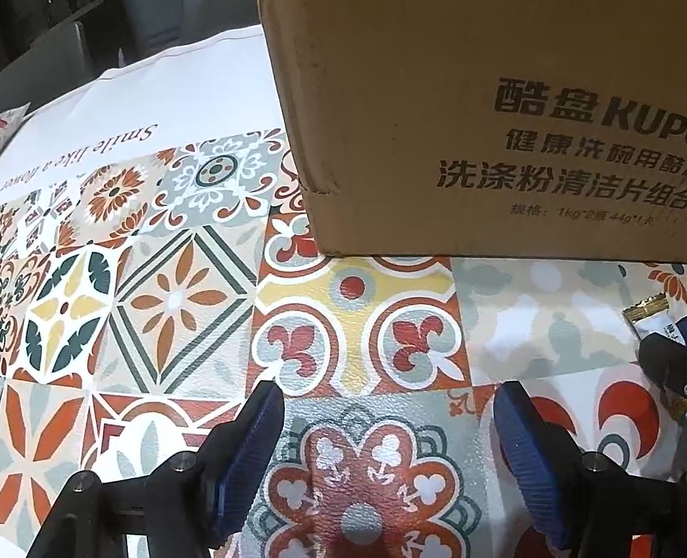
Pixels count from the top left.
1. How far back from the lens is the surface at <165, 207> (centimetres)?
22.3 centimetres
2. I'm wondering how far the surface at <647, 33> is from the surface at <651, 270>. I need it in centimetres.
13.7 centimetres
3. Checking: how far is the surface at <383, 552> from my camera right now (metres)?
0.106 metres
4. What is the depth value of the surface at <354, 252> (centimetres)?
17.4 centimetres
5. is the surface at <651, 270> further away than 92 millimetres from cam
yes
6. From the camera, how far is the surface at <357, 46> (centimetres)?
8.9 centimetres
